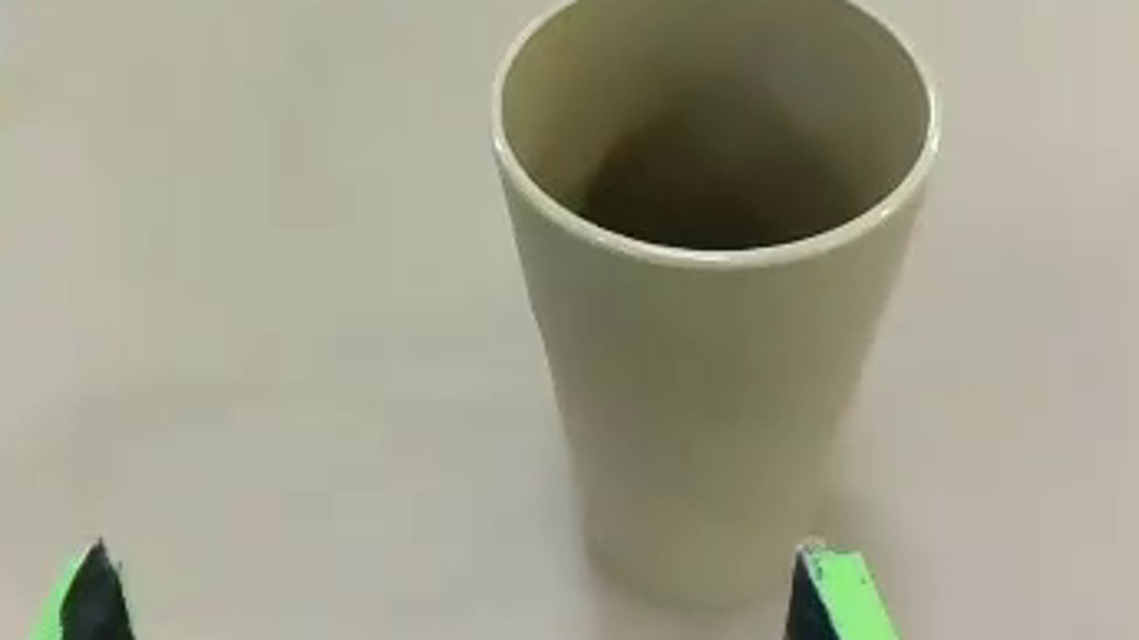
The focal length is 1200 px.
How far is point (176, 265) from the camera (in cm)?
42.9
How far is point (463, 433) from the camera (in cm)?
36.2
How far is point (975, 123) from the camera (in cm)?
42.0
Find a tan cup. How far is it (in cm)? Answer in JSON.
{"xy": [714, 127], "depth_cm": 27.1}
